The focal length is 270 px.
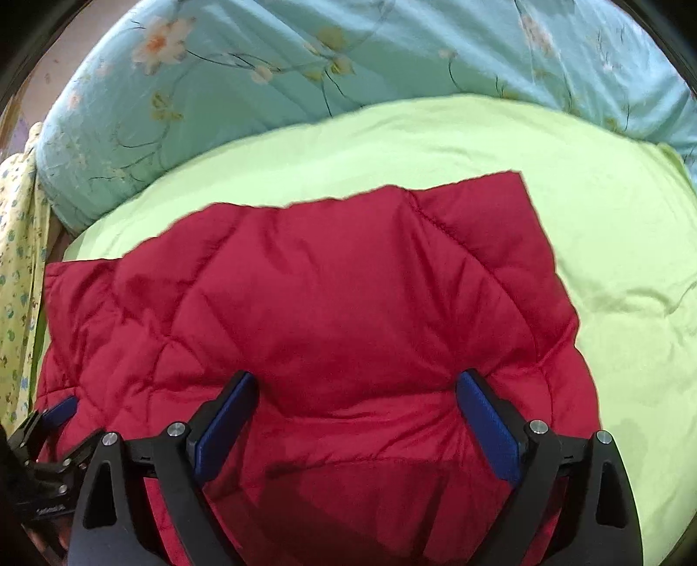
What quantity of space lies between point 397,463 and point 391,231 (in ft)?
0.31

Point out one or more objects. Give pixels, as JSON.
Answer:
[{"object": "yellow patterned cloth", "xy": [18, 270]}, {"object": "bed", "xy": [305, 65]}]

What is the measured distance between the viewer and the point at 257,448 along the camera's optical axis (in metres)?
0.10

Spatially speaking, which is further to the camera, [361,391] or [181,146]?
[181,146]

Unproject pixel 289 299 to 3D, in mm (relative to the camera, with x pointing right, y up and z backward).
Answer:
(-26, -1, -105)

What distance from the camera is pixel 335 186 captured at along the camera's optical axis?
251mm

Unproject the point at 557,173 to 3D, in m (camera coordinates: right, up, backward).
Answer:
(0.211, 0.129, -0.195)

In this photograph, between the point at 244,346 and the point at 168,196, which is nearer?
the point at 244,346

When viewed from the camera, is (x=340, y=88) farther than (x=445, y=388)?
Yes

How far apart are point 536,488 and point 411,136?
1.037 ft

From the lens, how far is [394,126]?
0.27 metres

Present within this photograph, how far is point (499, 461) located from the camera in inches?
2.55

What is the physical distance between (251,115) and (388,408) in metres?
0.40

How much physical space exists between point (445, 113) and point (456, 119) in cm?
1.7

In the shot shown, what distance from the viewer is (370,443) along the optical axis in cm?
9.9

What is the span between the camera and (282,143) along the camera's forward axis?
0.999 ft

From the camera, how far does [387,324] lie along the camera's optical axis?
10.1 centimetres

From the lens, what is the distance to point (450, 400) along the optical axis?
10.6 centimetres
